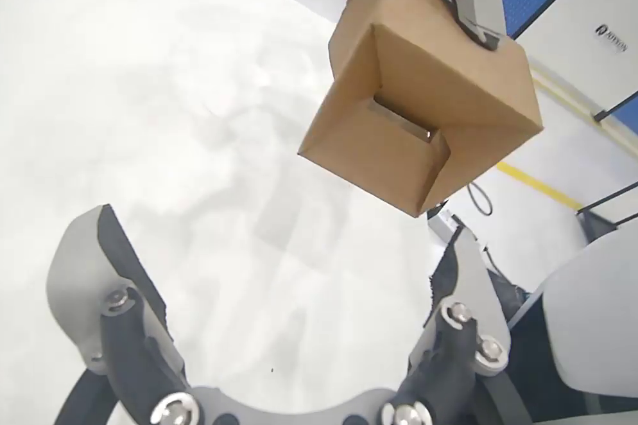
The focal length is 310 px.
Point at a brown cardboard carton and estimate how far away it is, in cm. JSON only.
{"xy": [422, 110], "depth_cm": 14.1}
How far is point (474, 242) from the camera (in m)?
0.107
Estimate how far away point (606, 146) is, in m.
2.751
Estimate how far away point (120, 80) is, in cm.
30.6
